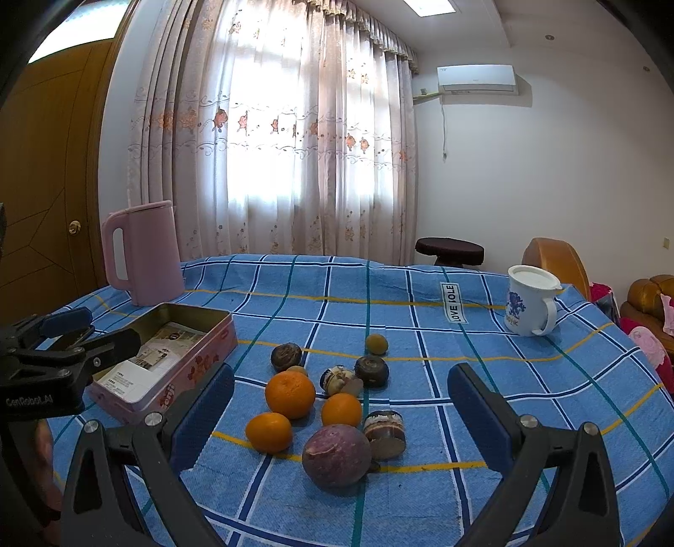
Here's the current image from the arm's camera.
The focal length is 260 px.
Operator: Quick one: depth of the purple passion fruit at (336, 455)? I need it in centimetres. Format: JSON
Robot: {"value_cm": 13.9}
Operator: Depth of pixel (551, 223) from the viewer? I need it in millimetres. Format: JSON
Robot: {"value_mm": 1682}
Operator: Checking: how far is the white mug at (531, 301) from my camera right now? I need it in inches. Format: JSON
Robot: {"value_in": 12.5}
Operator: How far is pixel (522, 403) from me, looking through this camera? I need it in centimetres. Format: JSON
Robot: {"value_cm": 20.7}
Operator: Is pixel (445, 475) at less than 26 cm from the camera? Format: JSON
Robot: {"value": true}
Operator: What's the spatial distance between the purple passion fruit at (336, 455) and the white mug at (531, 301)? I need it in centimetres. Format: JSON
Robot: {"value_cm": 35.8}
